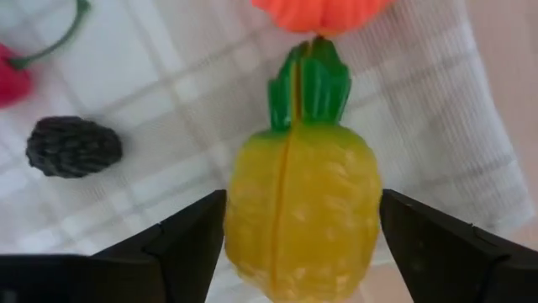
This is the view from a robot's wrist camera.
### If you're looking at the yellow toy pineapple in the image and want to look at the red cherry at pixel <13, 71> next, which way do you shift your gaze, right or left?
left

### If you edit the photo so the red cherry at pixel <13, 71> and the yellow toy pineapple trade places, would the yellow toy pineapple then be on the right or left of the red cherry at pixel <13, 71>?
left

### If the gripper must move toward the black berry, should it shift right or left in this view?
left

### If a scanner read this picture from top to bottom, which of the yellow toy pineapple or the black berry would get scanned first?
the black berry

